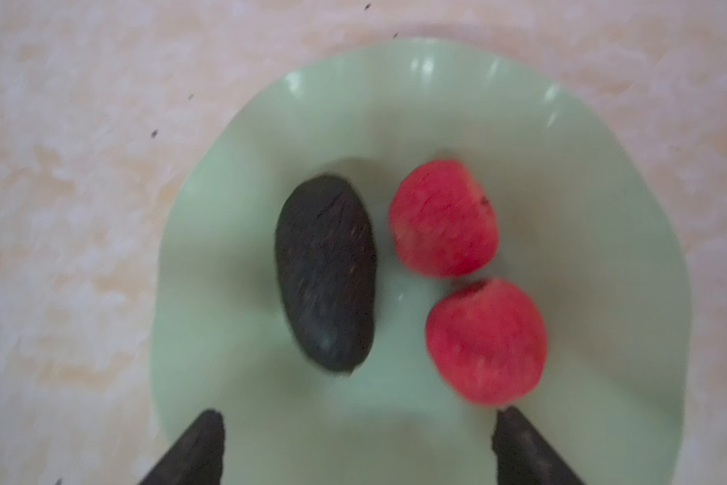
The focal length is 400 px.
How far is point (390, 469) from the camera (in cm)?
18.9
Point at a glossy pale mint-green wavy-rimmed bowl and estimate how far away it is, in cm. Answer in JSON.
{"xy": [360, 461], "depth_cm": 19.1}
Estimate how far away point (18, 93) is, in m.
0.304
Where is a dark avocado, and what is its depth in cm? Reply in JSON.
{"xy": [324, 239], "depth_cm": 19.2}
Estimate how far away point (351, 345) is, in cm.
18.9
